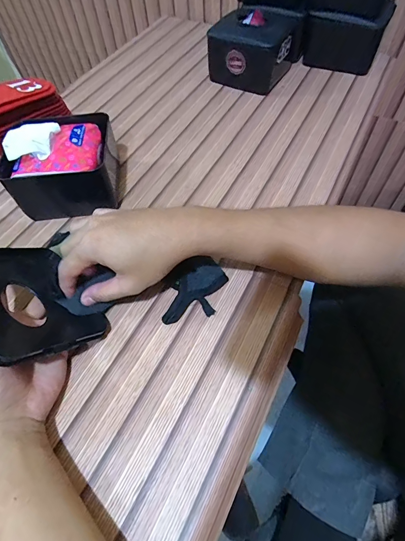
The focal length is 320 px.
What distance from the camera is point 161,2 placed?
767mm

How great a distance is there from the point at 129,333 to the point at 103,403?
0.071 m

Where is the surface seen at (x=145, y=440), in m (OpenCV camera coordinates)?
(-0.050, 0.150, 0.289)

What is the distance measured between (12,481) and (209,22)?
0.907 m

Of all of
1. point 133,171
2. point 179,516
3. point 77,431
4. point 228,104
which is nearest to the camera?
point 179,516

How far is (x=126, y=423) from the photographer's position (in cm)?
29.7

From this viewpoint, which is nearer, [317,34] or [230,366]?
[230,366]

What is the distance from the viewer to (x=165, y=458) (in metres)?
0.281

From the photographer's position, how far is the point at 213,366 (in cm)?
32.0

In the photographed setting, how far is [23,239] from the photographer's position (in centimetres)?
42.6

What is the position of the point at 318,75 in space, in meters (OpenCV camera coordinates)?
(0.218, -0.366, 0.601)

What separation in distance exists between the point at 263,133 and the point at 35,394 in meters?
0.472

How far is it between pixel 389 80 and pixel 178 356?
0.730 metres

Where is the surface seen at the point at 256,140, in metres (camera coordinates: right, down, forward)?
(0.086, -0.207, 0.511)

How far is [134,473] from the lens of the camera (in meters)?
0.277

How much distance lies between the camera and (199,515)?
0.257 metres

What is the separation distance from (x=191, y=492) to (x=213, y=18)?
0.897 meters

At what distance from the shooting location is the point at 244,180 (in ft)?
1.524

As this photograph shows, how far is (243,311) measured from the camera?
0.348 meters

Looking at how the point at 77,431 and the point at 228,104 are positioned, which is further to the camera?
the point at 228,104

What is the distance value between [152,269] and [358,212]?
0.734 feet

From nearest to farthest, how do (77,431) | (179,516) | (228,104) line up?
1. (179,516)
2. (77,431)
3. (228,104)

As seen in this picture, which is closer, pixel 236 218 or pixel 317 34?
pixel 236 218
